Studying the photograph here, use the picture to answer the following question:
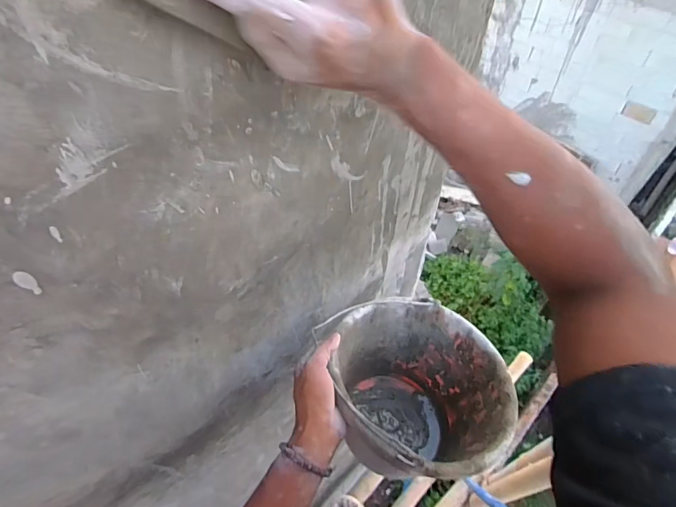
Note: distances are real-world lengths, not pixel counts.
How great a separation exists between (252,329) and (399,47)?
1.174 ft

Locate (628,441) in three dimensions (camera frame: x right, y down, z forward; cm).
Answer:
(16.9, 10.9, 24.0)

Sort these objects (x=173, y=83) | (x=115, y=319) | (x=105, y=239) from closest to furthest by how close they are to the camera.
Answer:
(x=173, y=83), (x=105, y=239), (x=115, y=319)

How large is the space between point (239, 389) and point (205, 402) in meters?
0.056

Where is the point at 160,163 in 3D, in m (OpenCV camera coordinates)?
(-0.128, -0.065, 0.298)

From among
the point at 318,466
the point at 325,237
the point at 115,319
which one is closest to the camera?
the point at 115,319

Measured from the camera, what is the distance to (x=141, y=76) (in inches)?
9.95

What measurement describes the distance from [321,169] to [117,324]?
0.786ft

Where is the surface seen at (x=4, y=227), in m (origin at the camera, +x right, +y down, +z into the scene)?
(-0.200, -0.015, 0.248)

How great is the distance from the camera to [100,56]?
23.0 cm

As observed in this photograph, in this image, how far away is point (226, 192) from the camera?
0.357 meters

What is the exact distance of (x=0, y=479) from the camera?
0.354 metres

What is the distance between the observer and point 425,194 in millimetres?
643

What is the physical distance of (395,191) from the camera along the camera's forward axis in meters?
0.569

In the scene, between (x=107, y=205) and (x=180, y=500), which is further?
(x=180, y=500)

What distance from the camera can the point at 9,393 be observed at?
1.033 ft

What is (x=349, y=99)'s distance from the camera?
39.6cm

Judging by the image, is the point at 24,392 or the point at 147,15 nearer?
the point at 147,15

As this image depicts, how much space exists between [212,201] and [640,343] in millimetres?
340

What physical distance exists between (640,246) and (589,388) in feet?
0.385

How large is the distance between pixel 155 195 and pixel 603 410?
34.2 centimetres

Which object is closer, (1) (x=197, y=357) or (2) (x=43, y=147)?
(2) (x=43, y=147)

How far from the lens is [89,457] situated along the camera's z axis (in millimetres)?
419
